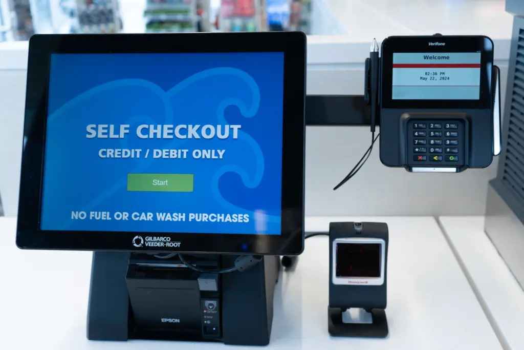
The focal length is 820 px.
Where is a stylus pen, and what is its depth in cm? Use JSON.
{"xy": [373, 80], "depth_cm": 108.7}
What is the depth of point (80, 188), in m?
1.068
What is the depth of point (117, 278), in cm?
110.4
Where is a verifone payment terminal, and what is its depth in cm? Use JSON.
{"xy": [437, 103], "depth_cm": 107.5}
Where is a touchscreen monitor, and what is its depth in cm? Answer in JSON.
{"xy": [166, 142], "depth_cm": 105.9}
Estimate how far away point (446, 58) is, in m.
1.064
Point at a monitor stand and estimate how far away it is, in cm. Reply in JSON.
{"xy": [188, 320], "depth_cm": 109.9}
